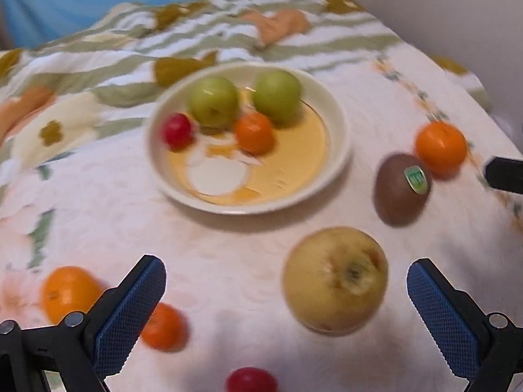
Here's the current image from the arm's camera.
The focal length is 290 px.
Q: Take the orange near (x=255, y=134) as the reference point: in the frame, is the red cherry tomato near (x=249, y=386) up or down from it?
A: Down.
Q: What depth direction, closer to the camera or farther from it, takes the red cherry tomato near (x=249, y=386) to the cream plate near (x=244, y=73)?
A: Farther.
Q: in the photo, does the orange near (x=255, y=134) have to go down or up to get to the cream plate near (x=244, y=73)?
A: Up.
